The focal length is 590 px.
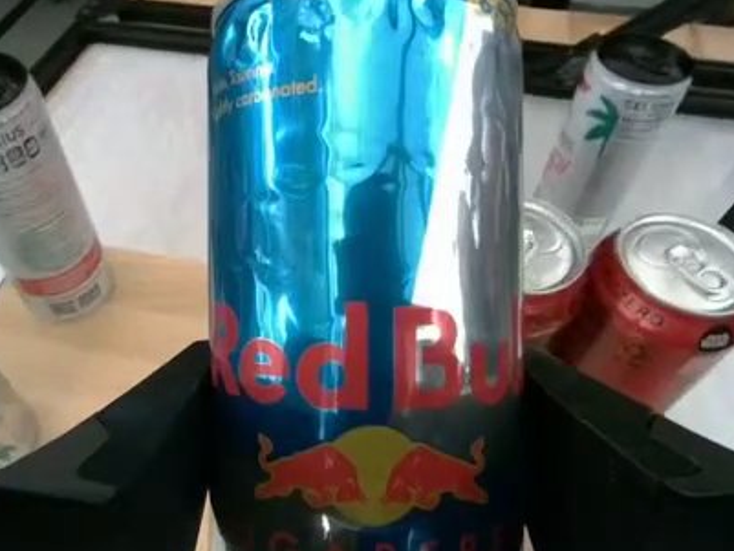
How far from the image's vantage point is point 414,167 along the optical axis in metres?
0.08

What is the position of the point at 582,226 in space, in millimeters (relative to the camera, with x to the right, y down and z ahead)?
(152, -36, 444)

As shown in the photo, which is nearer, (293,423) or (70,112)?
(293,423)

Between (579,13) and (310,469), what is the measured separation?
2.494 ft

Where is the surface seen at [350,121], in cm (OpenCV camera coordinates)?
(-0.2, -2.0, 7.6)

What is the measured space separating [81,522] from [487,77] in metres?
0.07

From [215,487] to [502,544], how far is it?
0.138ft

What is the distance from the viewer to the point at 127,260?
38.4cm

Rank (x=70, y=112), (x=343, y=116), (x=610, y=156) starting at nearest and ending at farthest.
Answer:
(x=343, y=116) → (x=610, y=156) → (x=70, y=112)

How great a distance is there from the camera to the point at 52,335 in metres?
0.34

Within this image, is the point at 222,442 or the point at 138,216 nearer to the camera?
the point at 222,442

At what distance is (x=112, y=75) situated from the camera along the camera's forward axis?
0.59 metres

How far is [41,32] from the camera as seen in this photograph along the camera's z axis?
7.006ft

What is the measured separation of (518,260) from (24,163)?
0.837 feet

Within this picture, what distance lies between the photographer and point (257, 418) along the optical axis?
80 millimetres

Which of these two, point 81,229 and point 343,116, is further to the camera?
point 81,229

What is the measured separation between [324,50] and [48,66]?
619mm

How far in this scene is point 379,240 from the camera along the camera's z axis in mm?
77

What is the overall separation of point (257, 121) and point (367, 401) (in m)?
0.04

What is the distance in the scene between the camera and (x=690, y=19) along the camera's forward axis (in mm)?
538

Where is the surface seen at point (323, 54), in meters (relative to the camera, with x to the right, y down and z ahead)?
(-0.006, -0.029, 0.076)

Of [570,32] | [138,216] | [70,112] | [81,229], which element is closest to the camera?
[81,229]

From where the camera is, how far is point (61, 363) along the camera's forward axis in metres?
0.33
